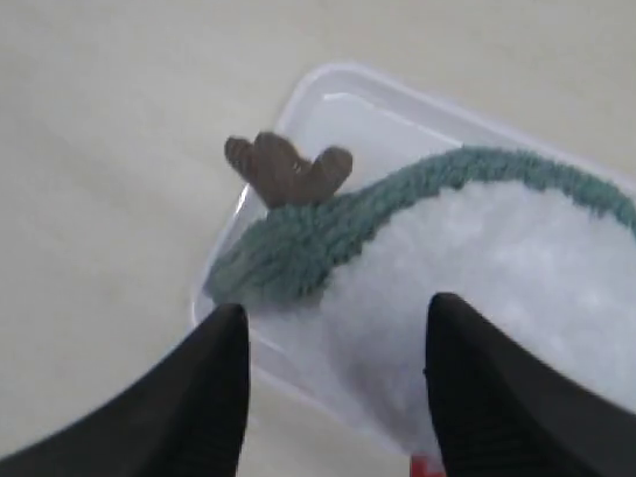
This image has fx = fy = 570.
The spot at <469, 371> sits 0.091 m from the camera.
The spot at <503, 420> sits 0.076 m from the camera.
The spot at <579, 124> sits 0.334 m from the camera.
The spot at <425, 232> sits 0.161 m from the camera.
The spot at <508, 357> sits 0.090 m from the camera.
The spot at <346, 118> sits 0.346 m from the camera.
